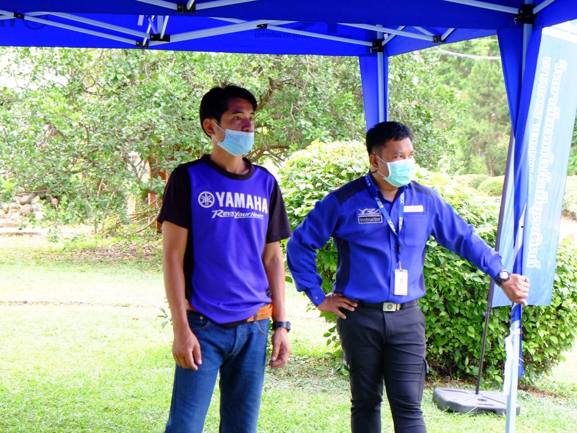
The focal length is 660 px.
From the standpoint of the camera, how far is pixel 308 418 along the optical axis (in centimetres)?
471

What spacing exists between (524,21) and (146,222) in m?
11.7

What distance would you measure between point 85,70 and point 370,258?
9.76 meters

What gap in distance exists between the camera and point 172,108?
1062 cm

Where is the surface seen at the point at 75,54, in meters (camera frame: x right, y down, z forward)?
(-3.66, -2.78, 11.43)

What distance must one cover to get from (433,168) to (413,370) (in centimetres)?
1068

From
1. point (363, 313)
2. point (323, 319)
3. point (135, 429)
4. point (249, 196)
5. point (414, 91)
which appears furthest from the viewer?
point (414, 91)

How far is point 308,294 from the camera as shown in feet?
10.5

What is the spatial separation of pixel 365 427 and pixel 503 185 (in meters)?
2.16

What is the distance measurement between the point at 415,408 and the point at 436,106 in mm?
10135

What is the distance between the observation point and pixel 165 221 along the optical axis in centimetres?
238

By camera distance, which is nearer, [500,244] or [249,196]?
[249,196]

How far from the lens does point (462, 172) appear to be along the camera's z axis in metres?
30.9

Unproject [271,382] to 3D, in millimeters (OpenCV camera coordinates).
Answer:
(-144, 1434, 5739)

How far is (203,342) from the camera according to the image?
7.83ft

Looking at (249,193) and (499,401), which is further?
(499,401)

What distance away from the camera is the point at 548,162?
3.84 metres

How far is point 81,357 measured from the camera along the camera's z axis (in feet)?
22.2

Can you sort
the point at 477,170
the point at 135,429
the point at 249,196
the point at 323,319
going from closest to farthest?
the point at 249,196
the point at 135,429
the point at 323,319
the point at 477,170

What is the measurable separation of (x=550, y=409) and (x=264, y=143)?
26.9 ft

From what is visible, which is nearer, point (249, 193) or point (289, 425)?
point (249, 193)

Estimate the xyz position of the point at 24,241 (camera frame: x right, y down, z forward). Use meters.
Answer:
(-6.39, 0.61, 16.15)

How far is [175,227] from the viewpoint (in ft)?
7.80
